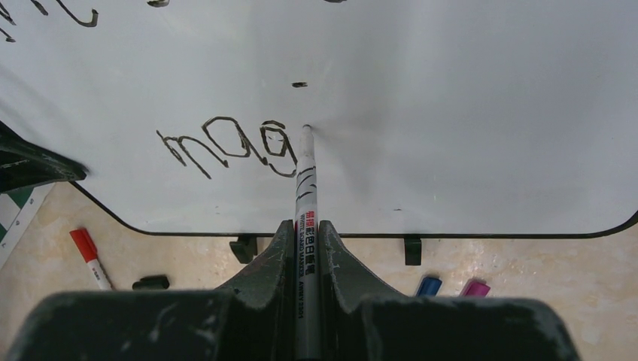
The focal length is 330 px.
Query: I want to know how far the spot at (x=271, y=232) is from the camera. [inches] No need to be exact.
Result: 11 in.
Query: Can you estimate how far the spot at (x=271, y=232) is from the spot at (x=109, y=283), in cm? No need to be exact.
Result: 22 cm.
